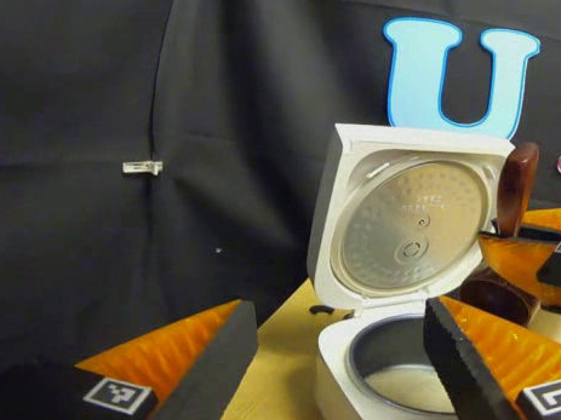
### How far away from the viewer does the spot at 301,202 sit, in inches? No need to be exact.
roughly 33 inches

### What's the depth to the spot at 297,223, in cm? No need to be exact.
roughly 86 centimetres

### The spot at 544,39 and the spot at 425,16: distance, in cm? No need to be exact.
roughly 26 centimetres

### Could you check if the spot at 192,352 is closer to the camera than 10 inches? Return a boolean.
true

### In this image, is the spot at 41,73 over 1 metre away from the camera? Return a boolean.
false

